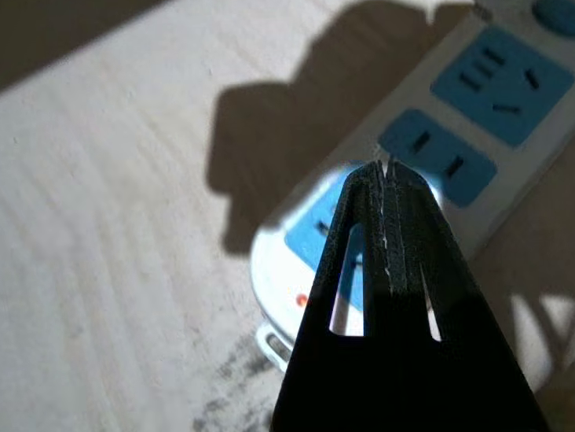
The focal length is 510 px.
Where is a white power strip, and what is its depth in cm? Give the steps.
Location: (479, 117)
Edges: (382, 101), (510, 208)
Size in the image = sqrt((510 - 382)^2 + (208 - 101)^2) = 167 px
True size: about 5.5 cm
Distance = focal length * true size / size in the image = 510 * 5.5 / 167 = 16.8 cm
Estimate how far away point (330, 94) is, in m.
0.218
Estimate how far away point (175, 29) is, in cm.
23.7
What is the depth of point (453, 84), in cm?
17.4
